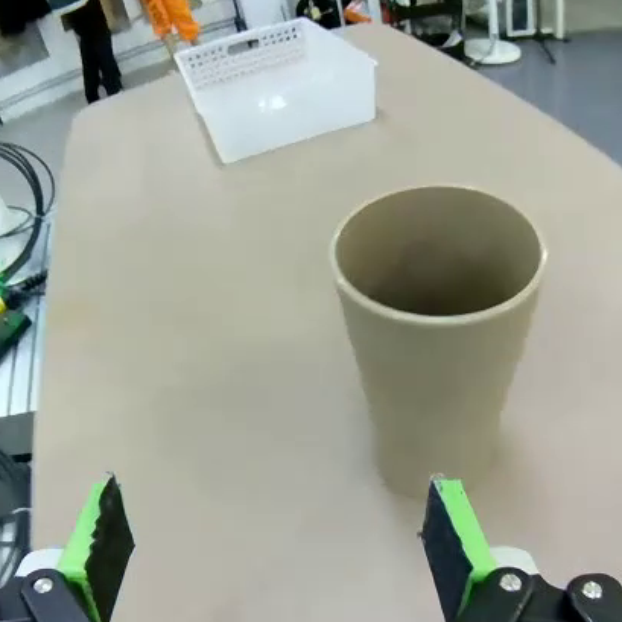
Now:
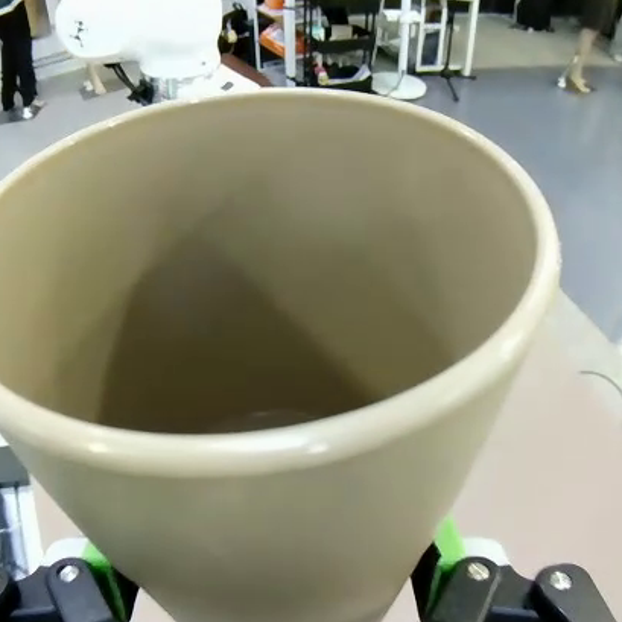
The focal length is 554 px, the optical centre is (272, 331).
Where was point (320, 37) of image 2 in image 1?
[405, 3]
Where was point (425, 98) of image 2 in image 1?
[521, 61]
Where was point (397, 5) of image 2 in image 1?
out of view
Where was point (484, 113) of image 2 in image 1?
[582, 74]
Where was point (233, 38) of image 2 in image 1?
[317, 15]
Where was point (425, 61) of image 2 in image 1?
[516, 26]
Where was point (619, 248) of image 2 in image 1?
out of view
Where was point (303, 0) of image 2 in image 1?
out of view
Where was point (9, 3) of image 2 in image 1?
out of view
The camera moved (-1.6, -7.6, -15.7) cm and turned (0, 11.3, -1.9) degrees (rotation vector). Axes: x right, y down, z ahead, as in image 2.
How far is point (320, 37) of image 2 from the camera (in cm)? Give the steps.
Match in image 1: (405, 3)
Lens distortion: too large to triangulate
Depth ≈ 267.3 cm
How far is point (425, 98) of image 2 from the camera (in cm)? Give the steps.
Match in image 1: (521, 61)
Lens distortion: too large to triangulate
Depth ≈ 294.2 cm
